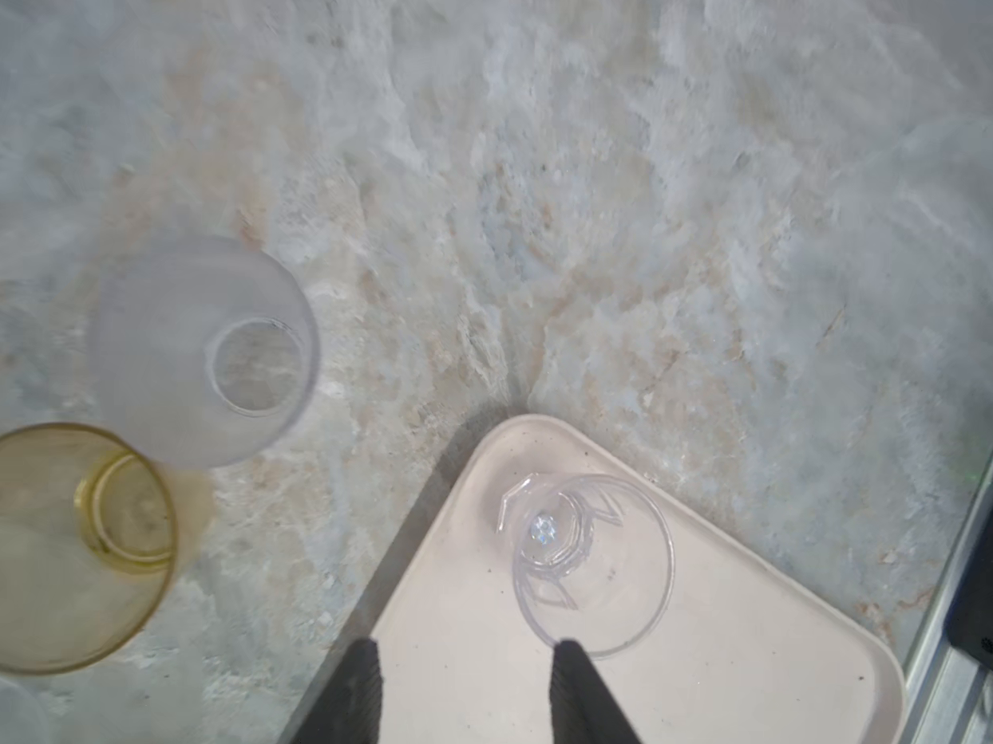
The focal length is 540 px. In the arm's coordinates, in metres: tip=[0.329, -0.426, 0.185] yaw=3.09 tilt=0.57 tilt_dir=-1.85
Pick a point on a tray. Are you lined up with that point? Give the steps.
Tray: pixel (757, 692)
Where the gripper would land: (424, 500)
Gap right in the image ≈ 0.174 m
Gap up in the image ≈ -0.097 m
Image right, in the arm's axes = (cos(yaw), sin(yaw)) = (cos(3.09), sin(3.09)) = (-0.999, 0.052)
Image up, in the arm's axes = (-sin(yaw), cos(yaw)) = (-0.052, -0.999)
Move = gap right × image right + gap up × image up = 0.174 × (-0.999, 0.052) + (-0.097) × (-0.052, -0.999) = (-0.169, 0.106) m
Goal = tip + move = (0.329, -0.426) + (-0.169, 0.106) = (0.160, -0.320) m
Length of the move = √((-0.169)² + 0.106²) = 0.199 m
Lined up (within 0.02 m)? 0.199 ≥ 0.02, so no
